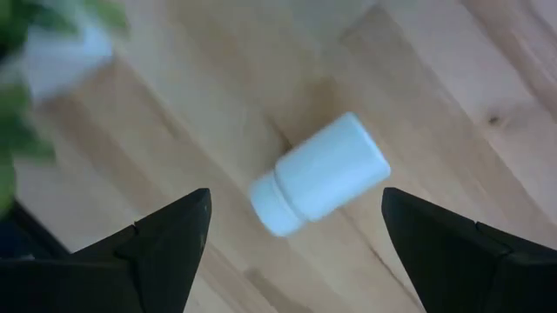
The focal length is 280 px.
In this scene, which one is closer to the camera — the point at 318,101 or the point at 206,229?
the point at 206,229

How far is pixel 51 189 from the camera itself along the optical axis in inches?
8.18

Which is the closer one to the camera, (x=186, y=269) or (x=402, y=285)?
(x=186, y=269)

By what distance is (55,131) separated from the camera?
19.6cm

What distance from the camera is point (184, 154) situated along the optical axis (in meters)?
0.189

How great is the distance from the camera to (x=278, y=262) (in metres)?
0.200

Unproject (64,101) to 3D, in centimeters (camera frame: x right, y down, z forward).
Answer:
(-14.3, -3.6, 19.0)

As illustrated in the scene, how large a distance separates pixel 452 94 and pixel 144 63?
18.7cm

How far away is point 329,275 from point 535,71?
0.565 feet

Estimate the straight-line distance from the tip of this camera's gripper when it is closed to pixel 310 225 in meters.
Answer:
0.087

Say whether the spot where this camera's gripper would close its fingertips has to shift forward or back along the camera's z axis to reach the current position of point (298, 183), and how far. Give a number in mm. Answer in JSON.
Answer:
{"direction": "forward", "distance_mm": 32}

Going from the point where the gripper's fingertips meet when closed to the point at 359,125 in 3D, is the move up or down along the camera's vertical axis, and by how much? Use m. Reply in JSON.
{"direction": "up", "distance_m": 0.032}

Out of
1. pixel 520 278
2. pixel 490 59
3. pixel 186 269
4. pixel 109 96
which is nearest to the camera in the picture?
pixel 520 278

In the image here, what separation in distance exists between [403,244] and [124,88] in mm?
183

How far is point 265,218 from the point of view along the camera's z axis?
0.152 m

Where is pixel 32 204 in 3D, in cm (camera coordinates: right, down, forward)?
(-18.6, 3.8, 21.3)

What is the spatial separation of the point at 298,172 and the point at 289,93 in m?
0.056

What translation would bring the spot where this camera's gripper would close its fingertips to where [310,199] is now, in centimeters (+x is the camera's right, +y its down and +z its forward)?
(0.6, 0.4, 3.4)

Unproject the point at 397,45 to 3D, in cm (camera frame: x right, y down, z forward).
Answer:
(6.8, -6.1, 15.8)

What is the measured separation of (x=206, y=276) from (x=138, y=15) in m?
0.184

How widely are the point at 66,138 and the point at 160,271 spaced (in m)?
0.180

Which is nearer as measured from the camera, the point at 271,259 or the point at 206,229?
the point at 206,229

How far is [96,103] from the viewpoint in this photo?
0.188 meters

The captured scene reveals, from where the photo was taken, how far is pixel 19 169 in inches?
8.14

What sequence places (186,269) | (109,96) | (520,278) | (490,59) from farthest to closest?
(109,96)
(490,59)
(186,269)
(520,278)

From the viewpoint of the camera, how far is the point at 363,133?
0.133 m

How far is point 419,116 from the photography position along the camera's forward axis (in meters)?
0.166
